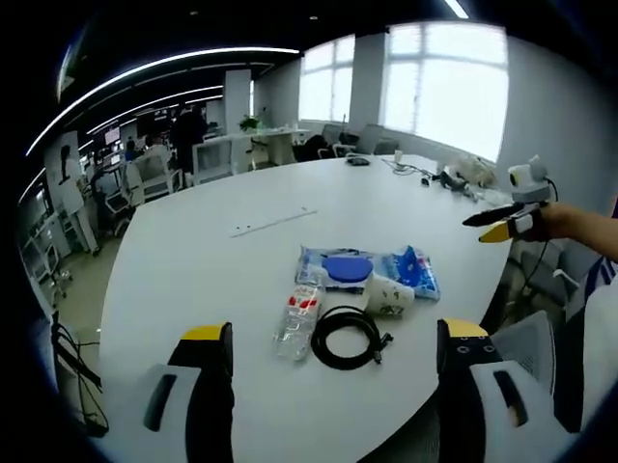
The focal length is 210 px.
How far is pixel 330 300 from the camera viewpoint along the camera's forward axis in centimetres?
37.8

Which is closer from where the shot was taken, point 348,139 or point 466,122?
point 466,122

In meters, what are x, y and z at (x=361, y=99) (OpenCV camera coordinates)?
(0.495, -2.123, 2.583)

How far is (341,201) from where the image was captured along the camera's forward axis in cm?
75.4

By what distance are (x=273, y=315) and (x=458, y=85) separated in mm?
2681

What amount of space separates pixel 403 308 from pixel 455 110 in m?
2.454

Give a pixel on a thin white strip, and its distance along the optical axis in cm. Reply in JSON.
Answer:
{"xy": [273, 222], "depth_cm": 60.2}

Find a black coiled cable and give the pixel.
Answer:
(348,336)

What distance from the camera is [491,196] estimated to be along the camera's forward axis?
979 millimetres

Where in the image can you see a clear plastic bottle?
[297, 323]

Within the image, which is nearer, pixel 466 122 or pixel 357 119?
pixel 466 122

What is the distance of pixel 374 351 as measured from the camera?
27.5cm

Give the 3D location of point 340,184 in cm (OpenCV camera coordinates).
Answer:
(5.0, -24.3, 90.6)

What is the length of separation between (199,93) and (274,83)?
2277 millimetres

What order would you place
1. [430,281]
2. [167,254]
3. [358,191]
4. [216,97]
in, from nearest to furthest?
[430,281], [167,254], [358,191], [216,97]

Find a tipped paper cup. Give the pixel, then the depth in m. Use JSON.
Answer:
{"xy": [391, 294], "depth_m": 0.320}

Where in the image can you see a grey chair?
[526, 347]

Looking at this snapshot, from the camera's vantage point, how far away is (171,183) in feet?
5.838

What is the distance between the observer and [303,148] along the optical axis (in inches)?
100.00

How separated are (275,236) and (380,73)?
2.920 metres

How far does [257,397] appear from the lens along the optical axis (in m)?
0.211

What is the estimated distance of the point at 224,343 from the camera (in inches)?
3.07
